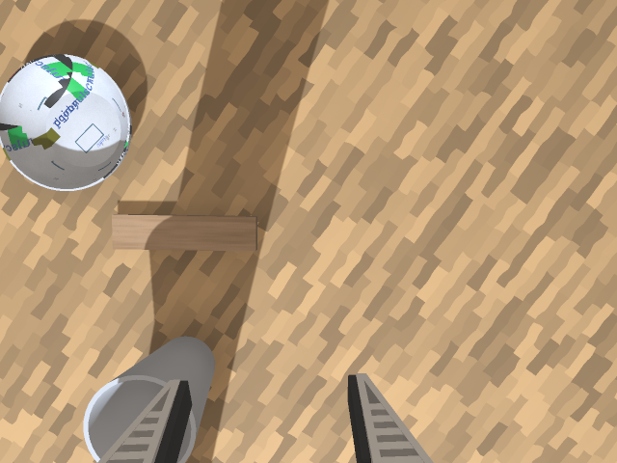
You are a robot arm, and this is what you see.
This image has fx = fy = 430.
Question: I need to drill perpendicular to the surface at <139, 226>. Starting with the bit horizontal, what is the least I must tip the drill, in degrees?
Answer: 90°

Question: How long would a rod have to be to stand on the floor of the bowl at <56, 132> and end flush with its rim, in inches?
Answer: 1.1 in

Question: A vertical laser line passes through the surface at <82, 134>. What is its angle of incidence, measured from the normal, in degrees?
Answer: 0°

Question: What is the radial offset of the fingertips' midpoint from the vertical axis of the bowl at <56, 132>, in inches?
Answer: 7.9 in

